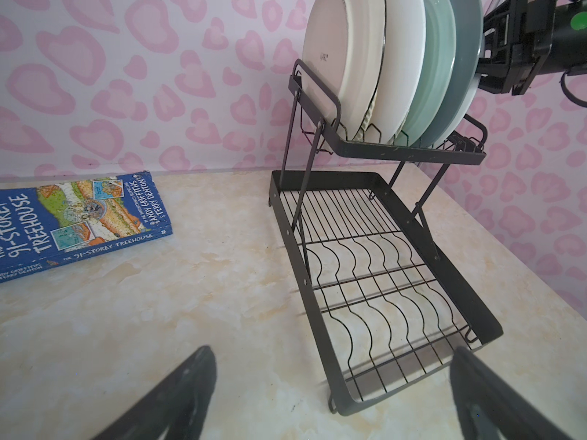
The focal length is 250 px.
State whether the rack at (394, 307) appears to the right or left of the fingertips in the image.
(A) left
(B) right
(B) right

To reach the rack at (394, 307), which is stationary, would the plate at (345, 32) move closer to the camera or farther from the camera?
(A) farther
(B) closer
(A) farther

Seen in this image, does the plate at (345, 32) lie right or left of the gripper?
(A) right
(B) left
(A) right

